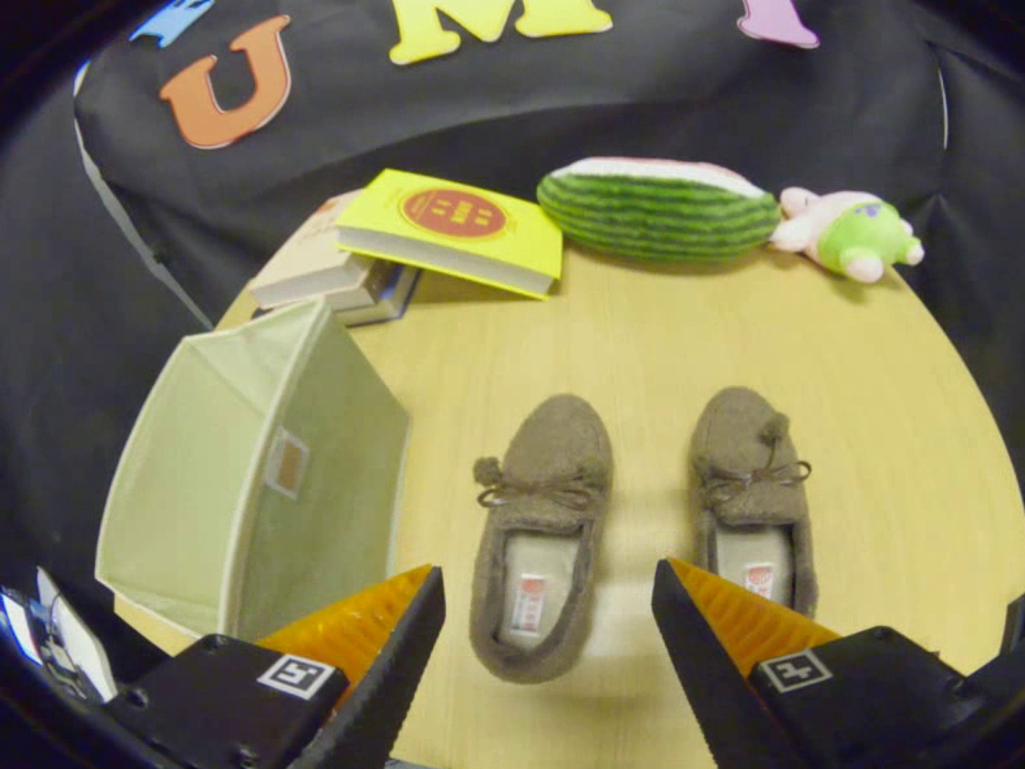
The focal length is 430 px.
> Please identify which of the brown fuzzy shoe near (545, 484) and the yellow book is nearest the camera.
brown fuzzy shoe
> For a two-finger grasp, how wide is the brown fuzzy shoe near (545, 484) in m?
0.068
